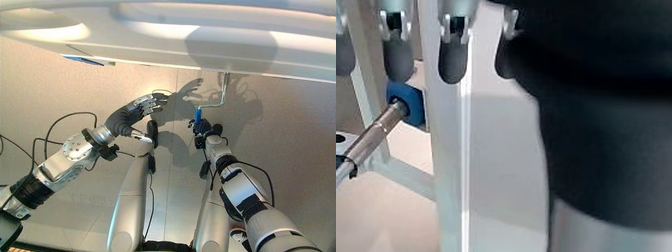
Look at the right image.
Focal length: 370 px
Question: Give an estimate of the distance between the spot at (x=537, y=155) and the spot at (x=575, y=251).
Options: 3.0 centimetres | 5.7 centimetres | 20.5 centimetres | 10.8 centimetres
Answer: 20.5 centimetres

Question: Camera distance of the spot at (x=537, y=155)?
Options: 28.6 centimetres | 16.4 centimetres | 49.6 centimetres
Answer: 28.6 centimetres

Question: How much distance lies between the spot at (x=444, y=31) and the spot at (x=514, y=6), point to point?
Options: 8.0 centimetres | 11.7 centimetres | 17.2 centimetres | 5.5 centimetres
Answer: 11.7 centimetres

